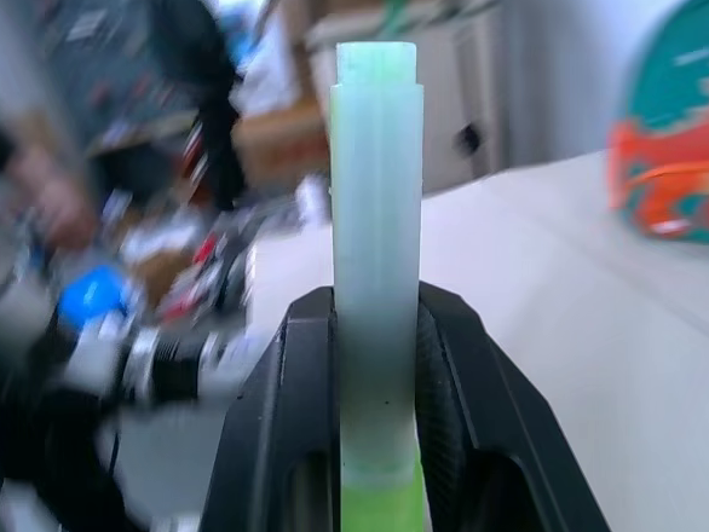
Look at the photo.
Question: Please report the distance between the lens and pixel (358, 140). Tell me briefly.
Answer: Its depth is about 78 millimetres.

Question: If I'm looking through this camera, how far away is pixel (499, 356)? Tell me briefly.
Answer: Pixel (499, 356) sits about 72 millimetres away.

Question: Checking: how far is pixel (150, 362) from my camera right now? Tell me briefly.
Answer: It's about 388 millimetres away.

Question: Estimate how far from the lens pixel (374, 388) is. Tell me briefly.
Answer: Roughly 87 millimetres.

